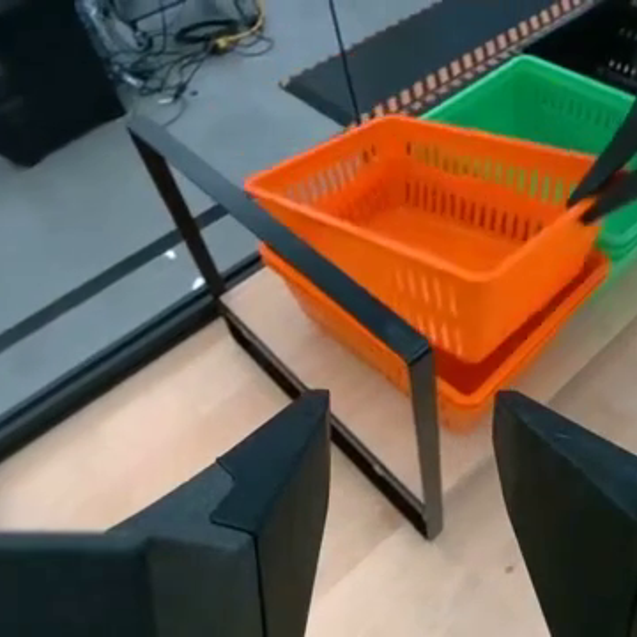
Q1. right of the claw: the green basket at column 537, row 103?
A1. Yes

Q2. right of the claw: the orange basket at column 422, row 200?
A2. Yes

Q3. For the tool to point directly at the green basket at column 537, row 103, does it move up or down in the camera picture?
A3. Up

Q4. After a 100 mm push forward along its pointing axis, is the end effector still shy of the green basket at column 537, row 103?
A4. Yes

